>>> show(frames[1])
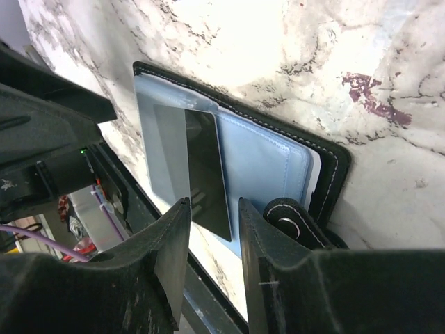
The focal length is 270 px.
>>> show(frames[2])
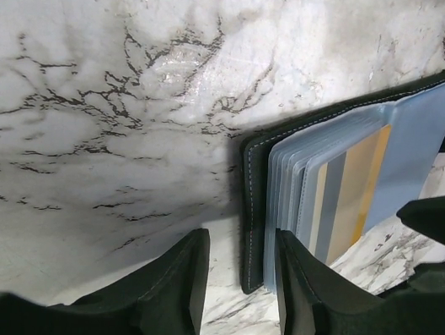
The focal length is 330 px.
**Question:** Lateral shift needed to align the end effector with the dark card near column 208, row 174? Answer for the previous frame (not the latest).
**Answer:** 3 mm to the left

